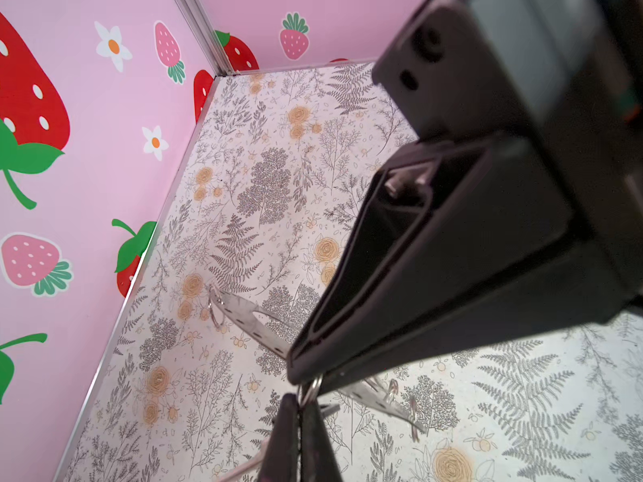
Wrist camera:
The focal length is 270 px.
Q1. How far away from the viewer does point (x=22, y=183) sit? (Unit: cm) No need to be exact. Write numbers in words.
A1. thirty-four centimetres

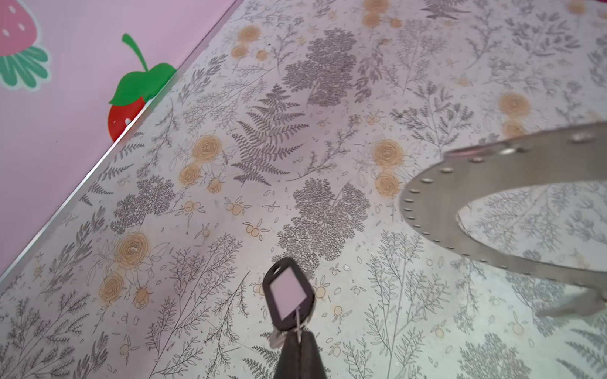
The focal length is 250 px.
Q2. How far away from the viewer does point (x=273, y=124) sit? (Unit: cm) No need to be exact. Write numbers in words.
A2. thirty-five centimetres

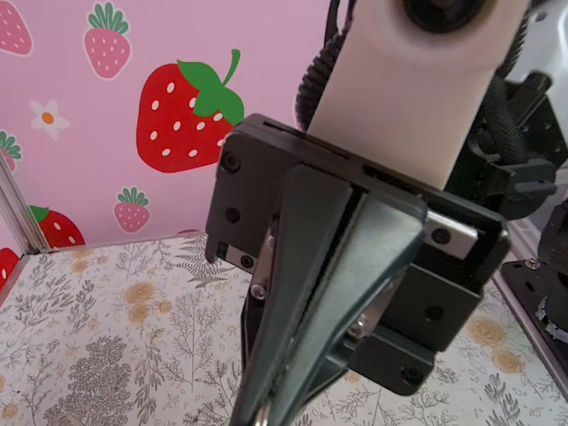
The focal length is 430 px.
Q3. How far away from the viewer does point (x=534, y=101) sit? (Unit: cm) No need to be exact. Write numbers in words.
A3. twenty-five centimetres

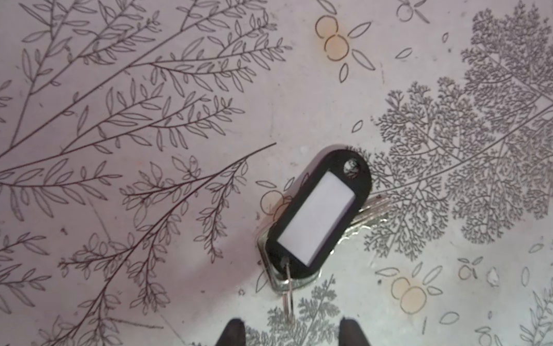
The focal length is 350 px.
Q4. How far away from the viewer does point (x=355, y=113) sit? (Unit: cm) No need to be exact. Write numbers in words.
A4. thirteen centimetres

